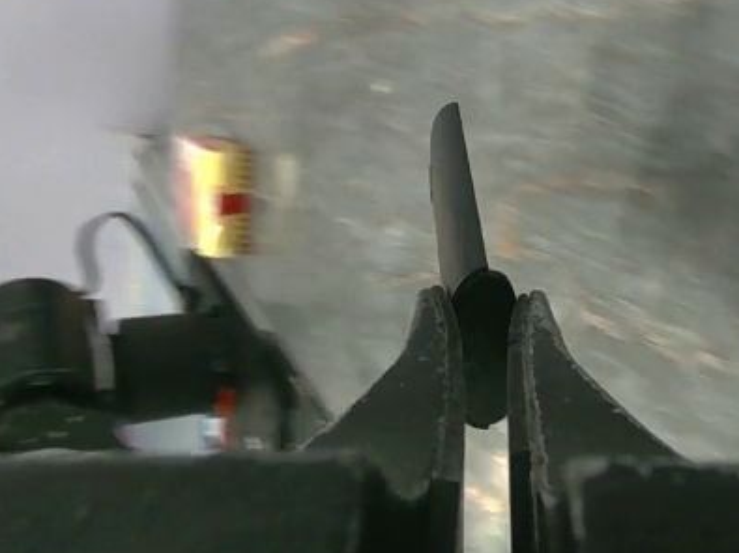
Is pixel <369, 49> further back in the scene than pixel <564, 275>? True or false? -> True.
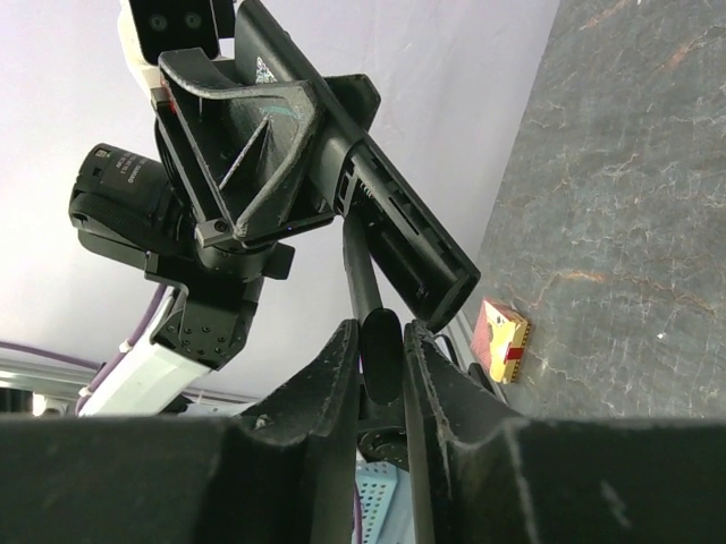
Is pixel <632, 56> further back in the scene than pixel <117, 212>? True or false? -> True.
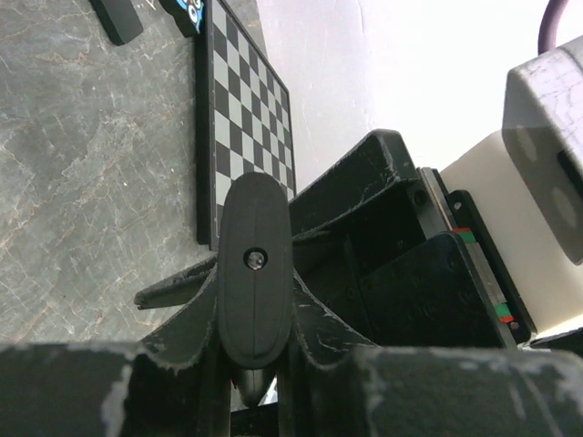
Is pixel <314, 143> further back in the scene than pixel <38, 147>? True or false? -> True.
